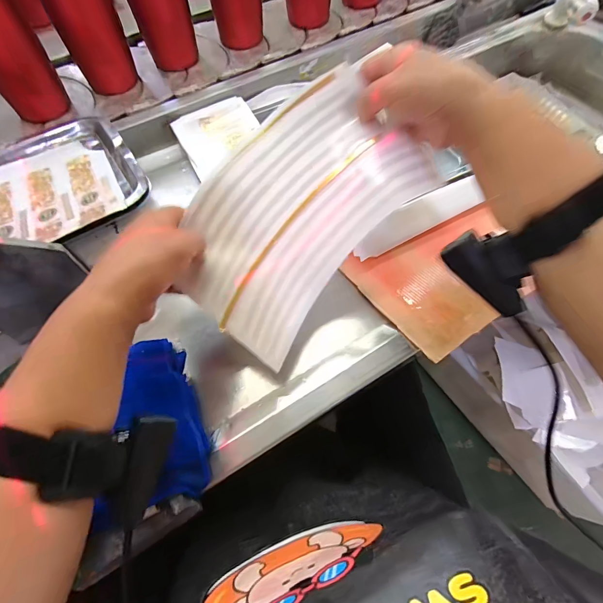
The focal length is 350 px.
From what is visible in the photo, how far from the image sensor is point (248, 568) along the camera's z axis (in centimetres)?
24.2

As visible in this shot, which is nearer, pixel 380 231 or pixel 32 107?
pixel 380 231

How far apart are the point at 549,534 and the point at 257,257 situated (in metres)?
1.02

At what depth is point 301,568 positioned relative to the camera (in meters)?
0.22

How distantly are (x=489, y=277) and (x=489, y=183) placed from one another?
2.82 inches

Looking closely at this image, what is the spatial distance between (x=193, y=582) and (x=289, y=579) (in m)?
0.08

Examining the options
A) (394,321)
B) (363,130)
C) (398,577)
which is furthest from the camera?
(394,321)

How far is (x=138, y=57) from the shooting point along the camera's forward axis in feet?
1.93

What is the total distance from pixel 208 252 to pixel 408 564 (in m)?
0.28

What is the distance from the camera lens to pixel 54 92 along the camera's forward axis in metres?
0.50

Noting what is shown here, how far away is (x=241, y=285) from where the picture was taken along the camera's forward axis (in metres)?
0.34

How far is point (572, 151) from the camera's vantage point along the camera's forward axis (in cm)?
22.0

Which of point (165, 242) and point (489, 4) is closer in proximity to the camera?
point (165, 242)

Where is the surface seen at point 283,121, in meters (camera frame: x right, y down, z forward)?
(-0.017, -0.176, 0.341)

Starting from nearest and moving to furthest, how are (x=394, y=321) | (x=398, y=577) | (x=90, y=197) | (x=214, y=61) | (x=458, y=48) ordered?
(x=398, y=577)
(x=394, y=321)
(x=90, y=197)
(x=214, y=61)
(x=458, y=48)

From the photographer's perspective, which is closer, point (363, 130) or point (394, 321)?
point (363, 130)

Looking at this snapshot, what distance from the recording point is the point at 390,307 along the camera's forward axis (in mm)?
372

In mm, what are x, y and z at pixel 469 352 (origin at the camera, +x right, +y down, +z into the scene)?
(374, 113, 775)

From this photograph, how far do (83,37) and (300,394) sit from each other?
0.55 metres

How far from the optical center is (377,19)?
0.63 metres

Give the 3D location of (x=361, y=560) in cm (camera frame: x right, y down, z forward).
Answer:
(3.4, 14.8, 20.0)

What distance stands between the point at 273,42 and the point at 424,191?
1.574 ft

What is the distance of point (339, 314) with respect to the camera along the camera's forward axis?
42.9 centimetres
